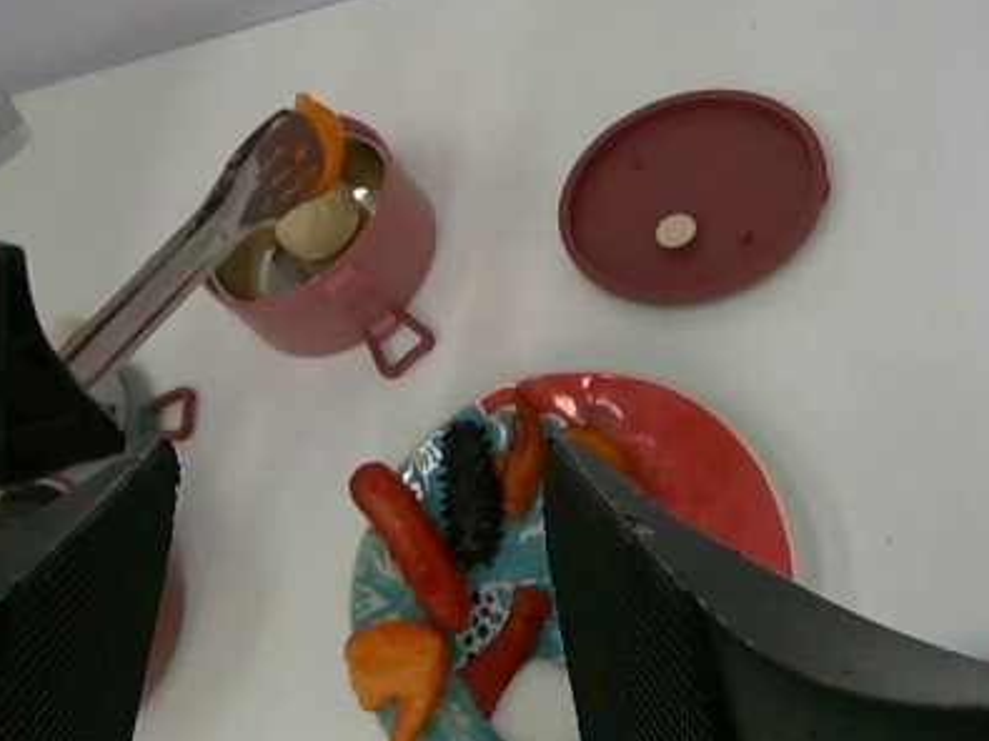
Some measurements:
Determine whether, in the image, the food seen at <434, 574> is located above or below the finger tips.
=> Below
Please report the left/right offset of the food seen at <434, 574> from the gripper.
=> Right by 3.3 cm
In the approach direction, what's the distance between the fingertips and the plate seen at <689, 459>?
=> 16.2 cm
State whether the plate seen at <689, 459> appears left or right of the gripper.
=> Right
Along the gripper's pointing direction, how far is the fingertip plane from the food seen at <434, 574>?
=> 12.8 cm
